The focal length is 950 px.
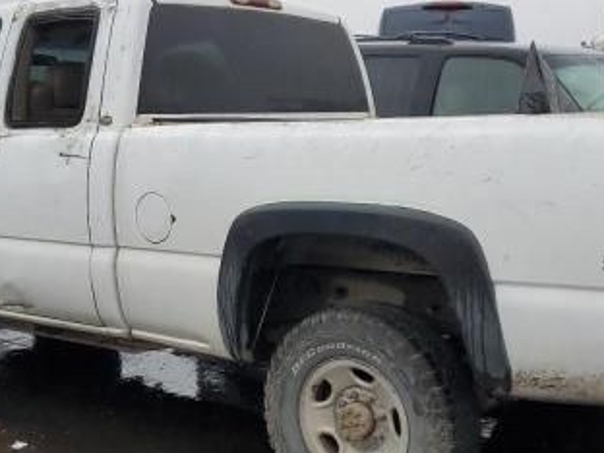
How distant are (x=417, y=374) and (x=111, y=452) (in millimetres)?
1703

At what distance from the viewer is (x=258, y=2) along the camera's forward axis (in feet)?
15.0

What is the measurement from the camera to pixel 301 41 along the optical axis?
473 cm

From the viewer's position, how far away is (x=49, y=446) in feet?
14.1

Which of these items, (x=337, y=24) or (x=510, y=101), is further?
(x=510, y=101)

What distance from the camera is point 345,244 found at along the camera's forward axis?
3.39 meters

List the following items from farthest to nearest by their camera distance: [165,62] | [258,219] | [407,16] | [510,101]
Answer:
[407,16]
[510,101]
[165,62]
[258,219]

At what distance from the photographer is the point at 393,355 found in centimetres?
323

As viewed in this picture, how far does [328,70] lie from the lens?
15.8 feet

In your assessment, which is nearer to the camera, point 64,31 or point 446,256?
point 446,256

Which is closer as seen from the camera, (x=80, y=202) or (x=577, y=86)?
(x=80, y=202)

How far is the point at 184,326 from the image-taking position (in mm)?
3751

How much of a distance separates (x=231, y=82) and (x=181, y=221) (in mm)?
951

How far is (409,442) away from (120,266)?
1.38m

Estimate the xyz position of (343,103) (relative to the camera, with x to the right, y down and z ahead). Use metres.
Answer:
(0.21, -0.63, 4.86)

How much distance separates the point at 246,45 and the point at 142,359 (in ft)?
7.36

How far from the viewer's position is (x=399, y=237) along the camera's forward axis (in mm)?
3117

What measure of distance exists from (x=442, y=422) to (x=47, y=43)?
248 cm

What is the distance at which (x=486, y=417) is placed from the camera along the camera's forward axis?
4544 millimetres

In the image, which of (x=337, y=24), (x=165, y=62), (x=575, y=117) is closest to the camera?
(x=575, y=117)

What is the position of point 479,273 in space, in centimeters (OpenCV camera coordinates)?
(56, 15, 300)

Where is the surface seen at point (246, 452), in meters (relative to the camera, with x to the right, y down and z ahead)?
(-0.25, 1.02, 4.25)

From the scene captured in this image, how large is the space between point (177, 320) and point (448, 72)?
325 centimetres
